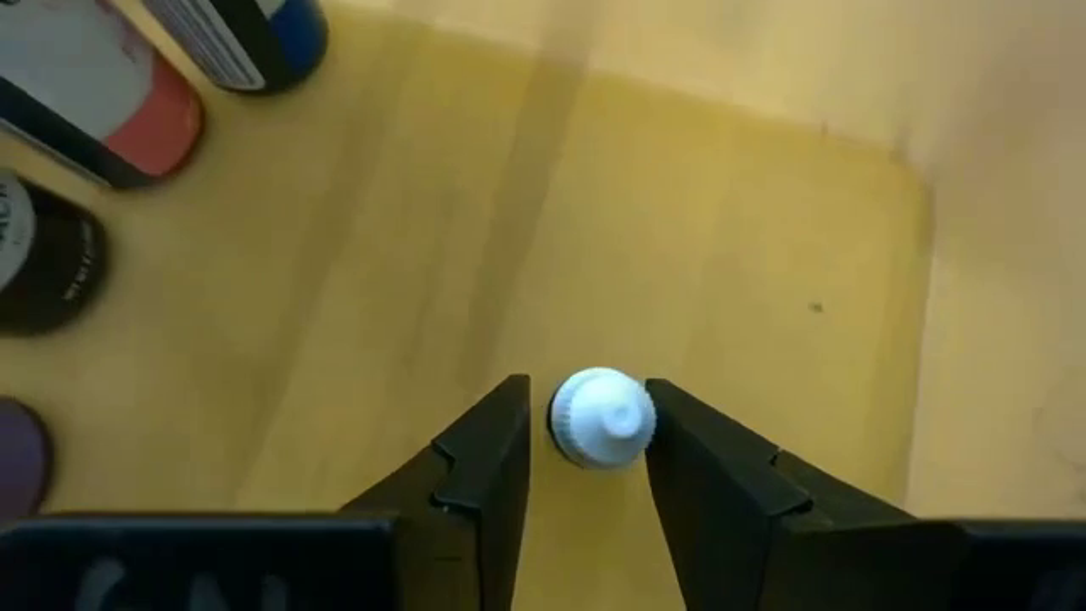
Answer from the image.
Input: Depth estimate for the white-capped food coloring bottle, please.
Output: About 3 inches.
